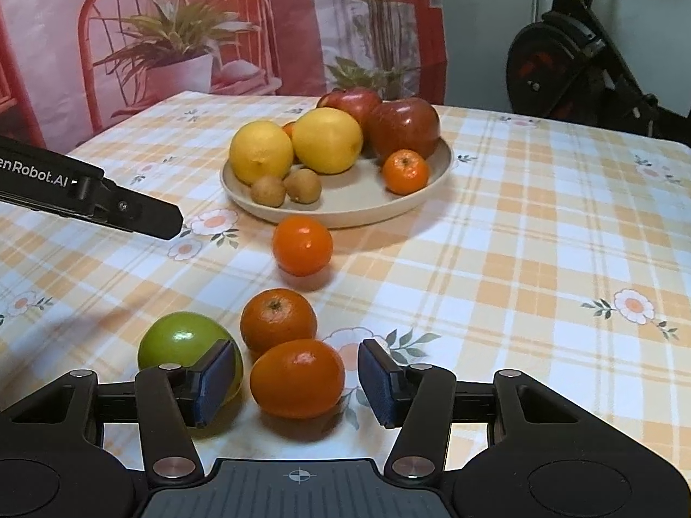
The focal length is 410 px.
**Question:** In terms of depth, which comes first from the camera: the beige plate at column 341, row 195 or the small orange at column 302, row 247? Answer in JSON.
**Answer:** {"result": "small orange"}

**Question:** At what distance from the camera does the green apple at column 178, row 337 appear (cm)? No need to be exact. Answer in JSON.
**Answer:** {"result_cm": 15}

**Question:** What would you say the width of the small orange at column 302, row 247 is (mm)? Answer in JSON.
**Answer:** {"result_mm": 37}

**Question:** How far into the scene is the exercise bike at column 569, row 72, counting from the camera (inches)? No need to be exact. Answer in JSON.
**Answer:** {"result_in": 38}

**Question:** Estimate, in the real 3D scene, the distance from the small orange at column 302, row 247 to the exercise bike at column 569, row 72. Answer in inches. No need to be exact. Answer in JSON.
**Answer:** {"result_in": 49}

